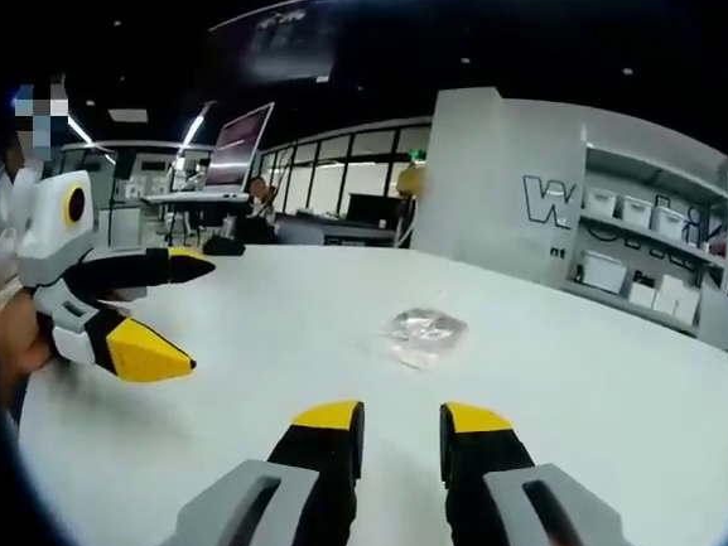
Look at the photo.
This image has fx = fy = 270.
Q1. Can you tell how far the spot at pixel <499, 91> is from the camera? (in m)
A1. 2.159

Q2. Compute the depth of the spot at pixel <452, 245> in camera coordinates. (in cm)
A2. 270.1

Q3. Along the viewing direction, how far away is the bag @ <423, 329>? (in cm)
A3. 26.3

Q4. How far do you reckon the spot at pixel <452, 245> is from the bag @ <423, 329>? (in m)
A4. 2.610

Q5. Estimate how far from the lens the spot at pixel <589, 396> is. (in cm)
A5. 16.2

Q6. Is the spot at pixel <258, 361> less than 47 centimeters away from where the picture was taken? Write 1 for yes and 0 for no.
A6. 1

